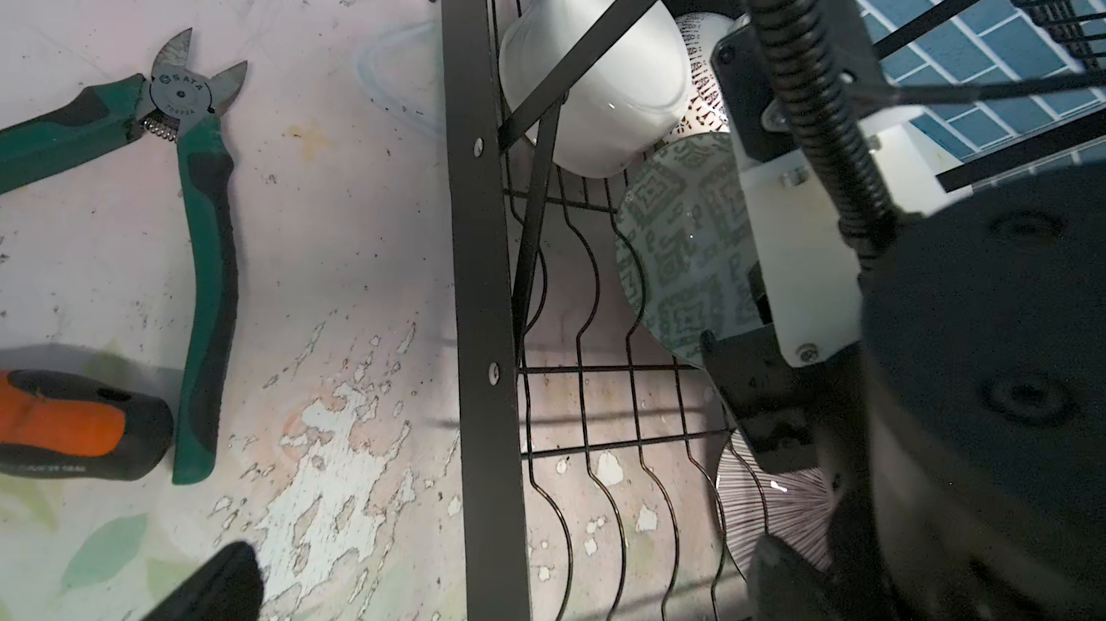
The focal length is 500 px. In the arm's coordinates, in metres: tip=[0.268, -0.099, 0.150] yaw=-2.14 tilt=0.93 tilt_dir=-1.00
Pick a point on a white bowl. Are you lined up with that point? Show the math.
White bowl: at (624, 108)
Going straight down, the gripper lands at: (327, 509)
Gap right in the picture ~ 0.111 m
Gap up in the picture ~ 0.177 m
Picture right, in the arm's axes = (cos(yaw), sin(yaw)) = (cos(-2.14), sin(-2.14)) = (-0.539, -0.842)
Picture up, in the arm's axes = (-sin(yaw), cos(yaw)) = (0.842, -0.539)
Move = gap right * picture right + gap up * picture up = 0.111 * (-0.539, -0.842) + 0.177 * (0.842, -0.539) = (0.089, -0.189) m
New position = tip + move = (0.268, -0.099) + (0.089, -0.189) = (0.357, -0.288) m
Distance to move = sqrt(0.089**2 + (-0.189)**2) = 0.209 m
Lined up (within 0.02 m)? 0.209 >= 0.02, so no
